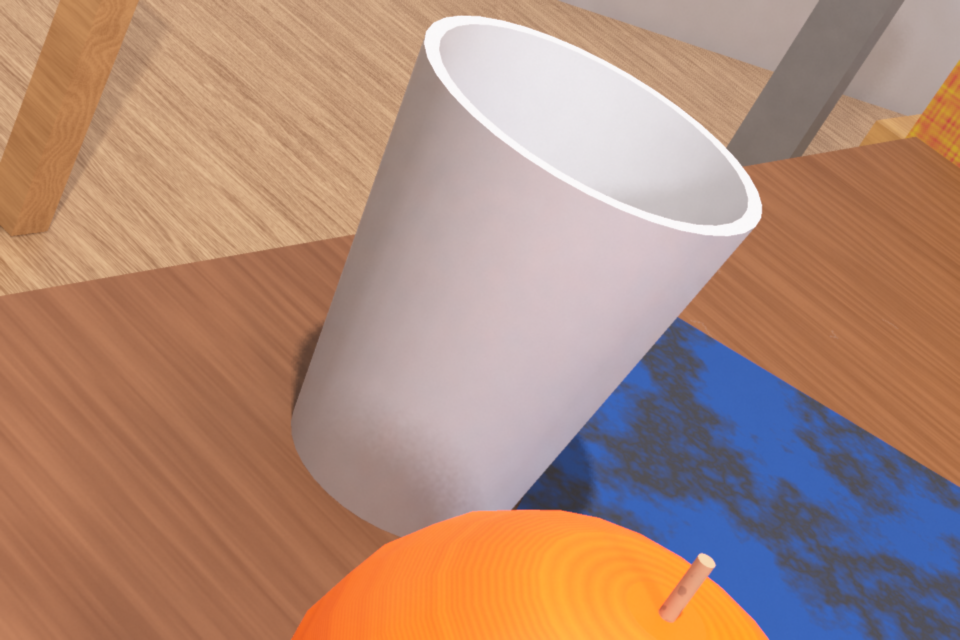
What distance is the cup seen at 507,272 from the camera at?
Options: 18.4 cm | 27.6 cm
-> 27.6 cm
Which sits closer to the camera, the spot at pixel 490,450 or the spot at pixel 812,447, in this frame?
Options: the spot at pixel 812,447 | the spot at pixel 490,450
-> the spot at pixel 490,450
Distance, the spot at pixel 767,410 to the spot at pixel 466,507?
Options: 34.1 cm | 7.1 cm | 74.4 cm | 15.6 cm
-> 15.6 cm
